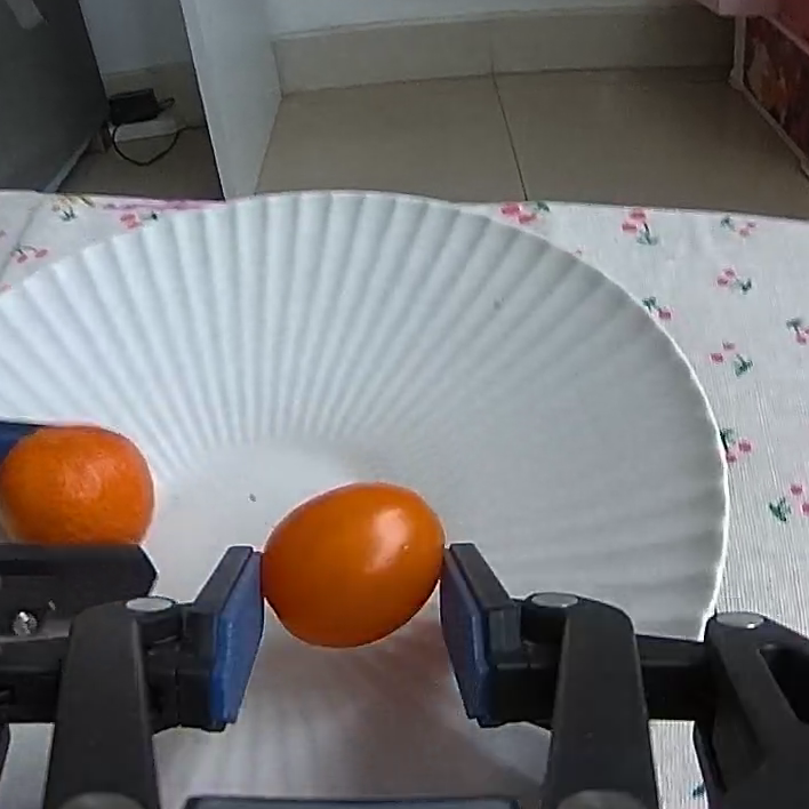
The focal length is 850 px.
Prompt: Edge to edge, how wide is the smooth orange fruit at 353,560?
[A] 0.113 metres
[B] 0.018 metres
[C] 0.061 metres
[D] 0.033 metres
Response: D

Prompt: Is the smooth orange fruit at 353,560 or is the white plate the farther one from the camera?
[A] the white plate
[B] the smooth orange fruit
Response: A

